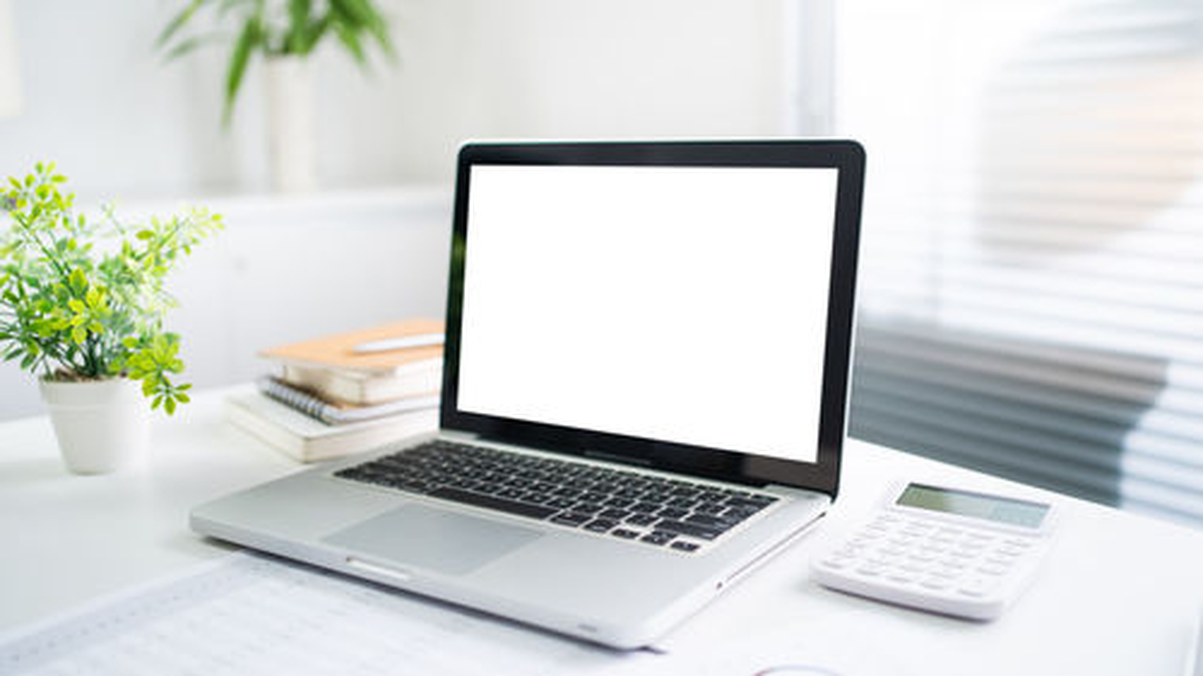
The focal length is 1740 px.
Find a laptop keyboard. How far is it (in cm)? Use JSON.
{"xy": [566, 494], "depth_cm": 102.8}
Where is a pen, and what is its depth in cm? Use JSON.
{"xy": [398, 342], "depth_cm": 128.6}
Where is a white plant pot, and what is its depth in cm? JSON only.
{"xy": [292, 126], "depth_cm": 215.8}
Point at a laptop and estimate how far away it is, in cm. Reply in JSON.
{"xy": [605, 388], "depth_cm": 108.4}
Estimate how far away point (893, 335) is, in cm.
184.1
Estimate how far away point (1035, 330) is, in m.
1.680
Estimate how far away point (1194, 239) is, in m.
1.523
